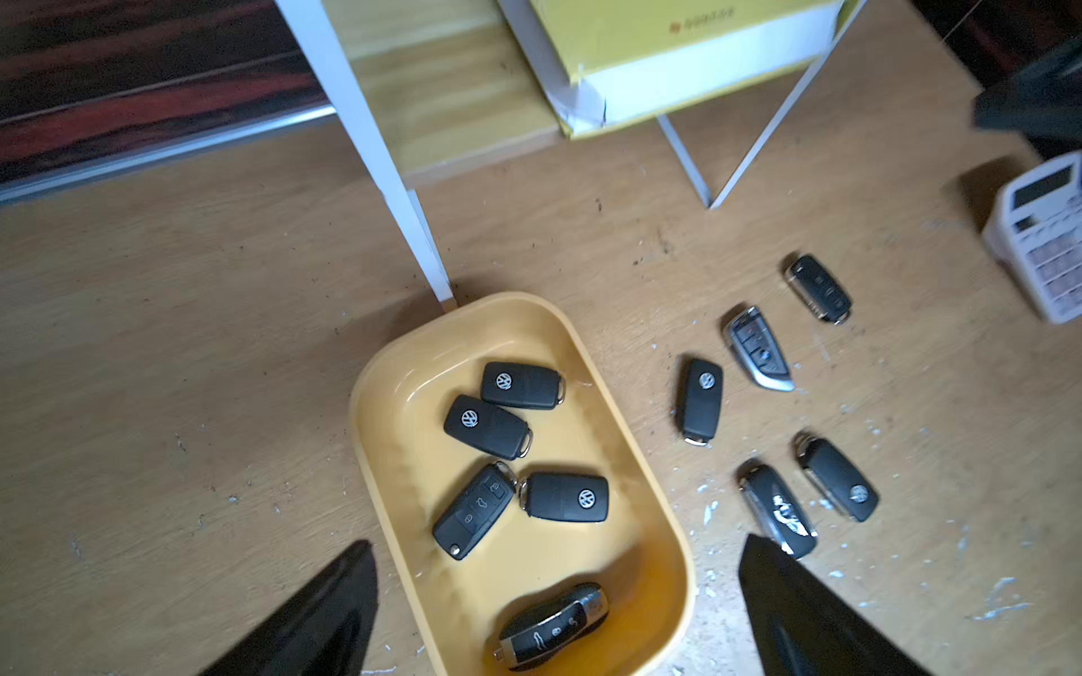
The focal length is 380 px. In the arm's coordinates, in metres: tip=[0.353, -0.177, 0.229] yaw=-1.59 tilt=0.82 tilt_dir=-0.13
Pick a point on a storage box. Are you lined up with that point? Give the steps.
Storage box: pixel (375, 375)
Going straight down, the gripper lands at: (526, 509)
Error right in the picture ≈ -0.110 m
Error up in the picture ≈ 0.085 m
Picture right, in the arm's axes = (cos(yaw), sin(yaw)) = (cos(-1.59), sin(-1.59)) = (-0.019, -1.000)
Picture up, in the arm's axes = (-sin(yaw), cos(yaw)) = (1.000, -0.019)
Move = error right × picture right + error up × picture up = -0.110 × (-0.019, -1.000) + 0.085 × (1.000, -0.019) = (0.087, 0.108) m
New position = tip + move = (0.353, -0.177) + (0.087, 0.108) = (0.440, -0.069) m
Distance to move = √(0.087² + 0.108²) = 0.139 m
Lined up (within 0.02 m)? 0.139 ≥ 0.02, so no
